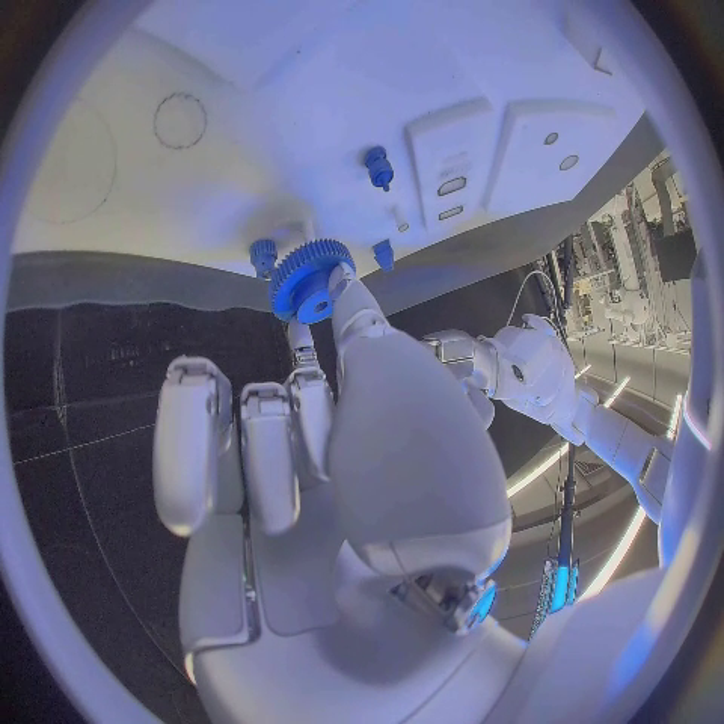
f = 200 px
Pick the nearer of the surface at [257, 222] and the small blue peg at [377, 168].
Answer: the small blue peg at [377, 168]
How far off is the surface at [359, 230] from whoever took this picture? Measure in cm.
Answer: approximately 17.5 centimeters
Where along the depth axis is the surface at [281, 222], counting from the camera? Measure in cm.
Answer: approximately 13.2 centimeters
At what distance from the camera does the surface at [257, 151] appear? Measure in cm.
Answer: approximately 7.4 centimeters
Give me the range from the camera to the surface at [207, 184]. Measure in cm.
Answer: approximately 7.6 centimeters
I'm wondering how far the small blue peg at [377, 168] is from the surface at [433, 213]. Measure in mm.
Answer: approximately 87 millimeters
